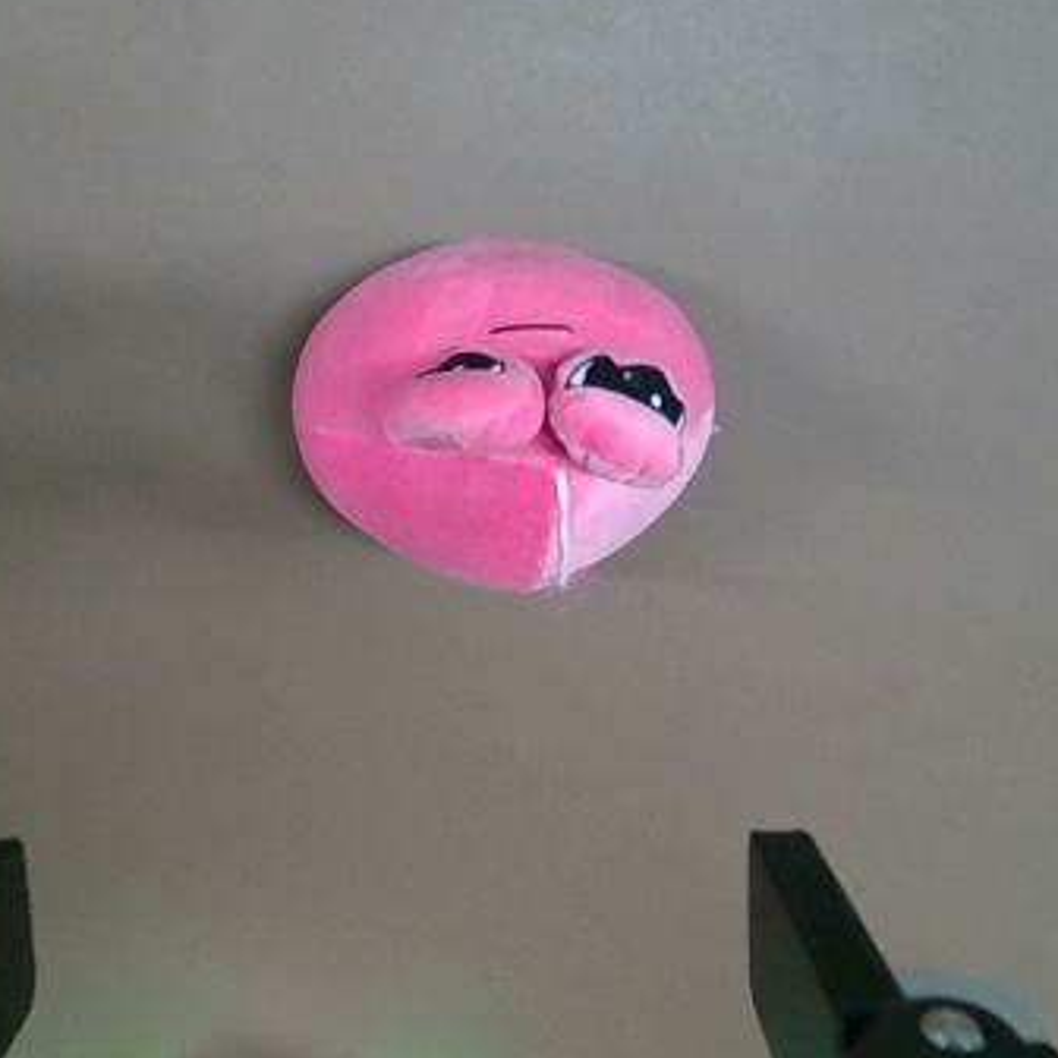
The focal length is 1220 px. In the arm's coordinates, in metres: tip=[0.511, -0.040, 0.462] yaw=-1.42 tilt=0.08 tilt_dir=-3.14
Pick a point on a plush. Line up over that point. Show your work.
Plush: pixel (502, 395)
Where the gripper would land: (441, 429)
Offset right in the image ≈ 0.022 m
Offset up in the image ≈ 0.012 m
Image right, in the arm's axes = (cos(yaw), sin(yaw)) = (cos(-1.42), sin(-1.42)) = (0.150, -0.989)
Image up, in the arm's axes = (-sin(yaw), cos(yaw)) = (0.989, 0.150)
Move = offset right * image right + offset up * image up = 0.022 * (0.150, -0.989) + 0.012 * (0.989, 0.150) = (0.015, -0.020) m
Goal = tip + move = (0.511, -0.040) + (0.015, -0.020) = (0.526, -0.060) m
Distance to move = sqrt(0.015^2 + (-0.020)^2) = 0.025 m
Lined up to begin with (within 0.02 m)? 0.025 >= 0.02, so no
